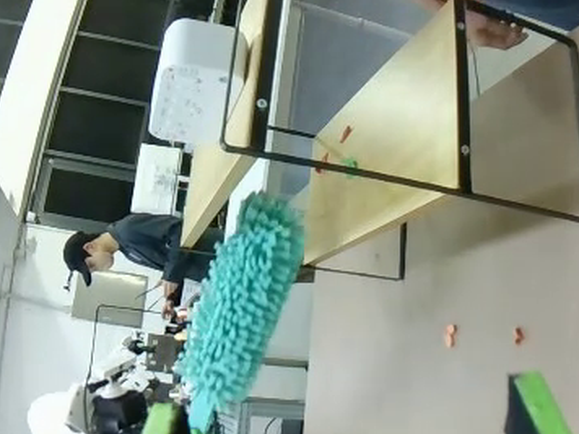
Of the pair the surface at (134, 104) and the surface at (360, 363), the one farther out is the surface at (134, 104).
The distance from the camera to the surface at (65, 70) comes out to 5688 millimeters.
The range from the camera to the surface at (433, 51) is 549 millimeters.
Between the surface at (47, 77) and the surface at (438, 77), the one that lies farther from the camera is the surface at (47, 77).
The distance from the camera to the surface at (176, 109) is 516 millimeters.
